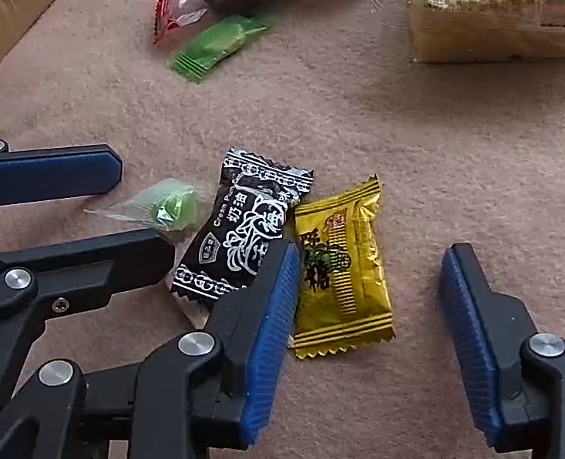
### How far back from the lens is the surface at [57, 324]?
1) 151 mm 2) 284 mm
1) 151 mm

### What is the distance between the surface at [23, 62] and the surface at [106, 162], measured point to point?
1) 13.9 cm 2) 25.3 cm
1) 13.9 cm

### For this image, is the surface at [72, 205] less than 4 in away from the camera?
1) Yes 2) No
2) No

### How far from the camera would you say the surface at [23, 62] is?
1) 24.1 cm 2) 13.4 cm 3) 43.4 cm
1) 24.1 cm

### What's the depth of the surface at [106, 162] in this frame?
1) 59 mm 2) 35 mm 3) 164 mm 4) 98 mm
3) 164 mm

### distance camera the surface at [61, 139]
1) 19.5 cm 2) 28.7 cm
1) 19.5 cm

